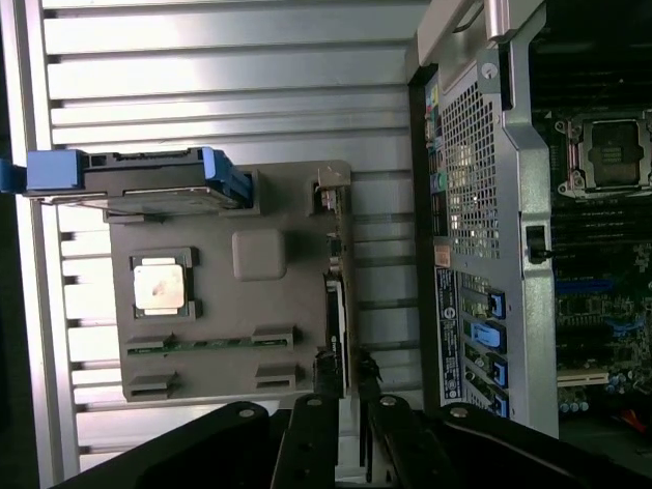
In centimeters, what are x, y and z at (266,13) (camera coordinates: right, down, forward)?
(-5.3, -20.8, 36.8)

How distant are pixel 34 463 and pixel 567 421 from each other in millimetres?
499

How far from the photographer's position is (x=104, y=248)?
368 mm

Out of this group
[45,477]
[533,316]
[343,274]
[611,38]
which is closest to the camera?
[533,316]

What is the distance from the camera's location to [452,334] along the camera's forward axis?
0.363 m

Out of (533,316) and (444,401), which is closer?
(533,316)

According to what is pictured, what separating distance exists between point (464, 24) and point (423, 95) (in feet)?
0.317

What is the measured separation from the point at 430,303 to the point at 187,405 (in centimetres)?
24.2

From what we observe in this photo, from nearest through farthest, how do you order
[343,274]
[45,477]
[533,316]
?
1. [533,316]
2. [343,274]
3. [45,477]

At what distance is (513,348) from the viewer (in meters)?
0.224

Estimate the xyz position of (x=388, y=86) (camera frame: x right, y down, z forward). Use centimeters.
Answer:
(5.7, -14.4, 37.2)

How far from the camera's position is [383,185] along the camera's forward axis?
37.5 cm

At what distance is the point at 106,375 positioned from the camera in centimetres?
37.1

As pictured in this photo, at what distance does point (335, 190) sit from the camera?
286 millimetres

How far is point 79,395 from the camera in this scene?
1.219 feet

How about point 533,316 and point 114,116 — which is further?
point 114,116

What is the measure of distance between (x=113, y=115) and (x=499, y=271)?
1.139 ft

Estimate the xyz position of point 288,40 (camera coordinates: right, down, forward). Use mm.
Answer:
(-34, -184, 369)

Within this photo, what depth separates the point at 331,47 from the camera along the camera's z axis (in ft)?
1.214

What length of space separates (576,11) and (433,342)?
10.90 inches

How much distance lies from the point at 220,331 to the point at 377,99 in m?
0.254

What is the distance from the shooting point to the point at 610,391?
361 millimetres
